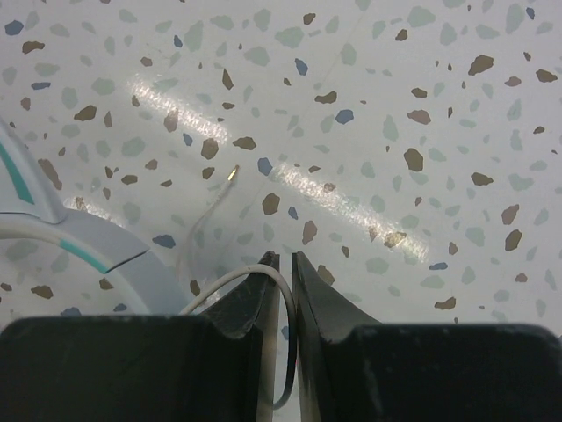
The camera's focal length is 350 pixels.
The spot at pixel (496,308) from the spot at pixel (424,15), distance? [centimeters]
26.5 cm
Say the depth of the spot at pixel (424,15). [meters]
0.299 m
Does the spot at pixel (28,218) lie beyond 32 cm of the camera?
no
